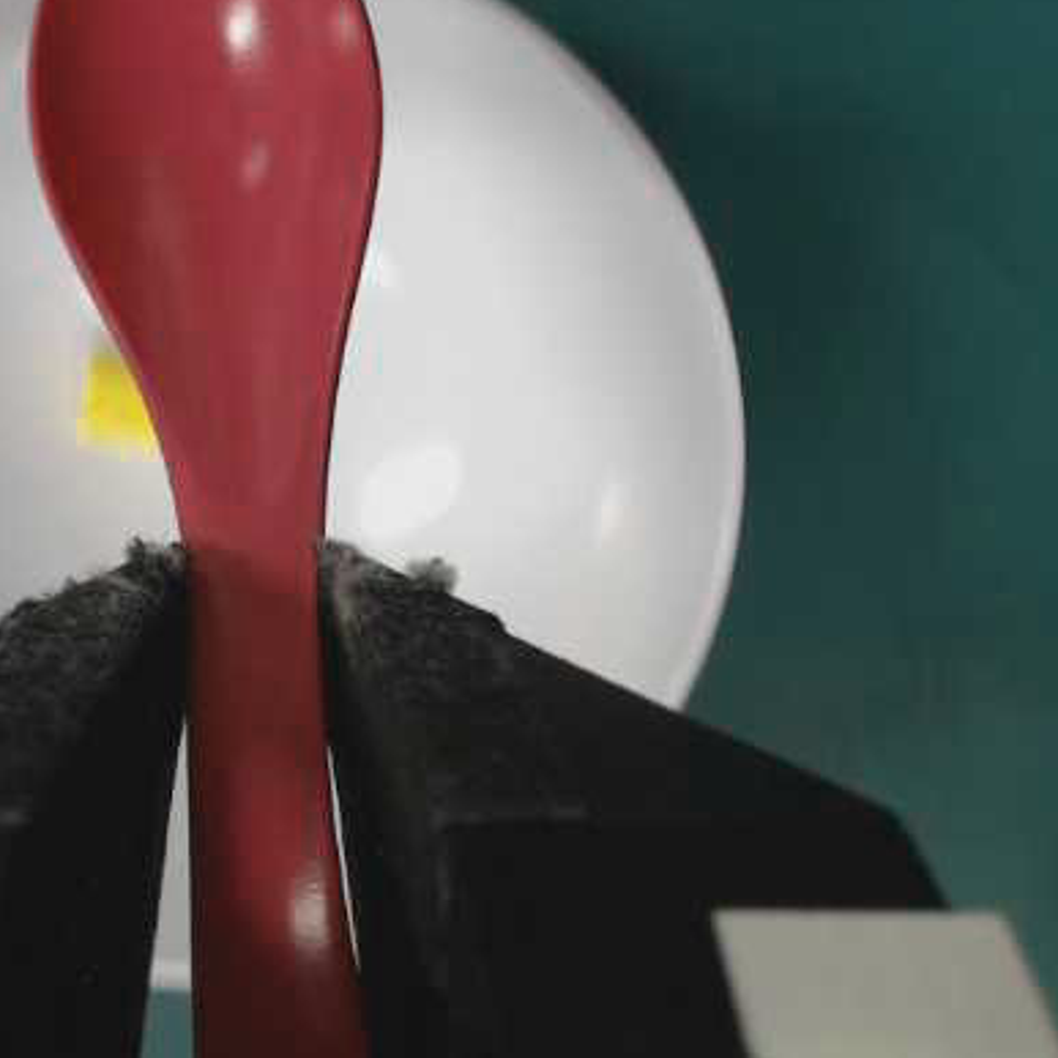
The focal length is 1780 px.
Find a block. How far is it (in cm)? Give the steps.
Pixel: (107, 403)
Opposite edges: (91, 360), (123, 450)
Span in the image = √((123 - 91)² + (450 - 360)²) = 96 px
Physical span ≈ 1.6 cm
Distance from the camera = focal length × physical span / span in the image = 1780 × 1.6 / 96 = 29.7 cm
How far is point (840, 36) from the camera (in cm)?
30.5
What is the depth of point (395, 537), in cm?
30.2
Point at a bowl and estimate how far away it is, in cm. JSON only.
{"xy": [570, 345], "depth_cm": 27.7}
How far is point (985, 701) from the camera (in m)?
0.311
